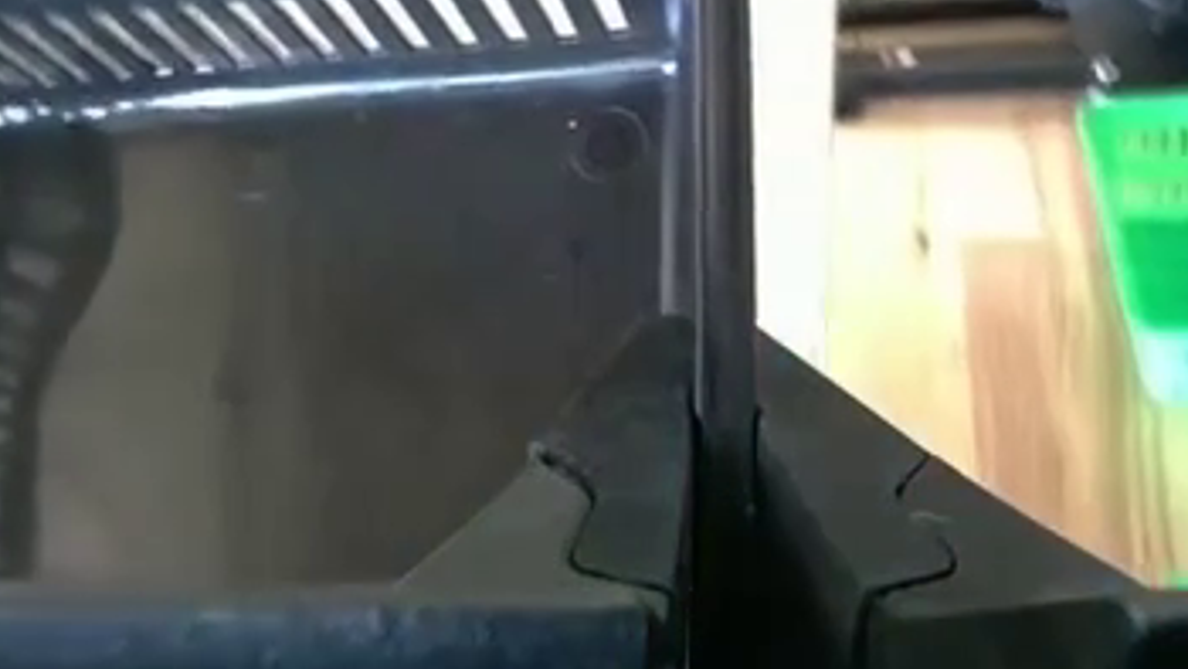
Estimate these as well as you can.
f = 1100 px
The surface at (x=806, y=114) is 15.2 cm above the table.
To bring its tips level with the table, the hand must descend 28.8 cm.
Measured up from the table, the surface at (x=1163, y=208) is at 0.0 cm.
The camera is 38.0 cm above the table.
